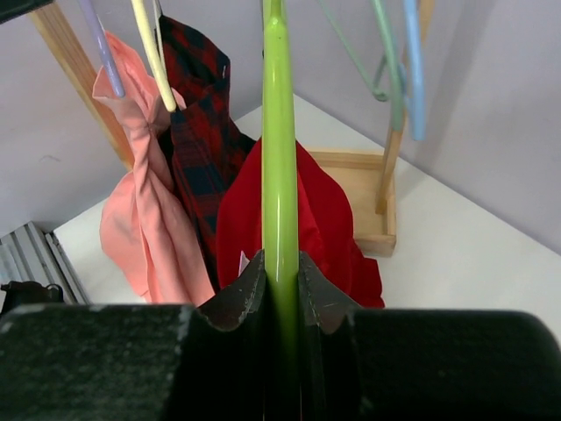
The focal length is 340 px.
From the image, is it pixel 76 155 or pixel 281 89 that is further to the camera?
pixel 76 155

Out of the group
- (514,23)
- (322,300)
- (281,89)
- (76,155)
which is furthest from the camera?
(76,155)

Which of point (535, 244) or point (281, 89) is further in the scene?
point (535, 244)

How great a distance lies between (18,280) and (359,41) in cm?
83.3

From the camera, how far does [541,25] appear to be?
45.5 cm

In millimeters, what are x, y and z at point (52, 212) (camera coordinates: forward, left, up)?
(778, 533, 0)

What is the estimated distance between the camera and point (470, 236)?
25.33 inches

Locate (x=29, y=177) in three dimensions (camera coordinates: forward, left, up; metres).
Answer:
(0.711, 0.536, 0.073)

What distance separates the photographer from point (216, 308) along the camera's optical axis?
0.084m

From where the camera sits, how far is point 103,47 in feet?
1.134

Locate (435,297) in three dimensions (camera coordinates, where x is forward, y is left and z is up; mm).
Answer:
(584, -258, -146)

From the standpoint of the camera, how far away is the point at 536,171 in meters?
0.588

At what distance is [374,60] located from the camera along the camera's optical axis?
2.299 feet

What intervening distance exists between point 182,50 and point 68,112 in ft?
0.931

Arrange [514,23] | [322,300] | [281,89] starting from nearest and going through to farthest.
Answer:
[322,300] → [281,89] → [514,23]

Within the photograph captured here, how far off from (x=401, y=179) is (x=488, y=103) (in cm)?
21.8

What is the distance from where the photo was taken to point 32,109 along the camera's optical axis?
2.095ft

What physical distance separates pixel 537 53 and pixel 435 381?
1.994 feet

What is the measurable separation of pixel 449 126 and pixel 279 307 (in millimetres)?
665

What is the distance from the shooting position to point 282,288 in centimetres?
10.9

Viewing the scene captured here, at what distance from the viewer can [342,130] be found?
0.848 meters

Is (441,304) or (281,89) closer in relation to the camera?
(281,89)

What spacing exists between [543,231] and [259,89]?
2.468ft
